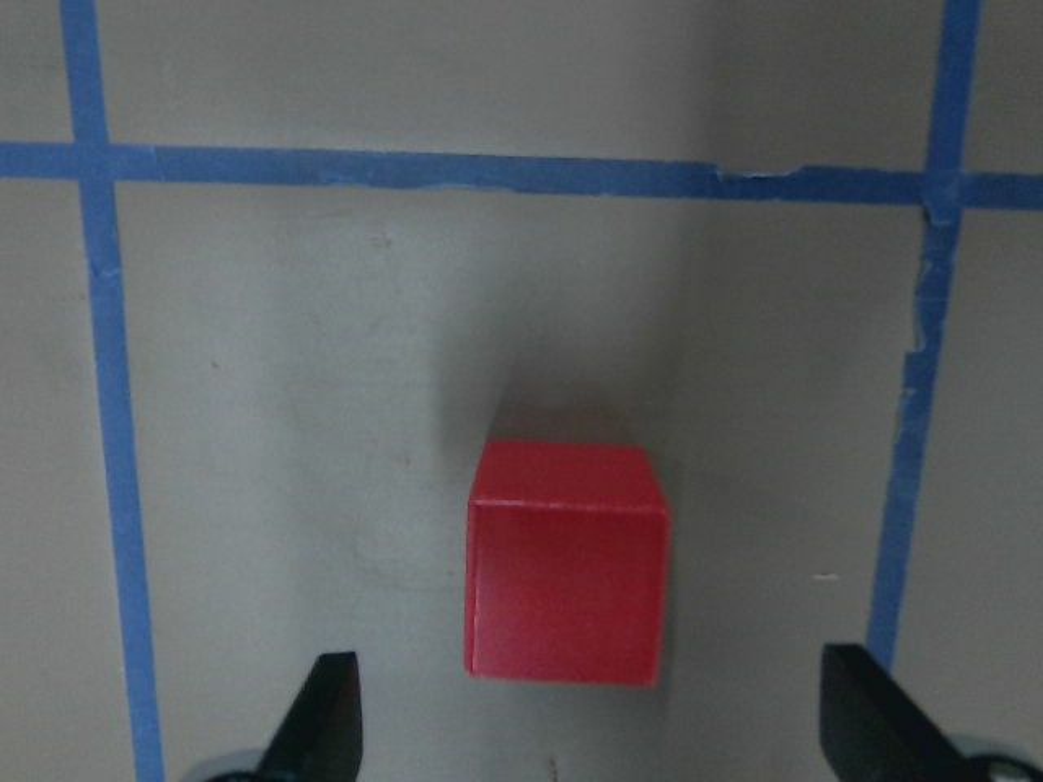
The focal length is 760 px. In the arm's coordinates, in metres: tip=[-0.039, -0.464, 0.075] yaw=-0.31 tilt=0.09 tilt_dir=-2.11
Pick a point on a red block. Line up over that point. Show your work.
Red block: at (566, 517)
Spot straight below the gripper: (579, 611)
Gap right in the picture ≈ -0.003 m
Gap up in the picture ≈ 0.024 m
Picture right, in the arm's axes = (cos(yaw), sin(yaw)) = (cos(-0.31), sin(-0.31)) = (0.952, -0.305)
Picture up, in the arm's axes = (-sin(yaw), cos(yaw)) = (0.305, 0.952)
Move = gap right × picture right + gap up × picture up = -0.003 × (0.952, -0.305) + 0.024 × (0.305, 0.952) = (0.004, 0.024) m
Goal = tip + move = (-0.039, -0.464) + (0.004, 0.024) = (-0.035, -0.440) m
Distance to move = √(0.004² + 0.024²) = 0.024 m
Lined up to begin with (within 0.02 m)? 0.024 ≥ 0.02, so no
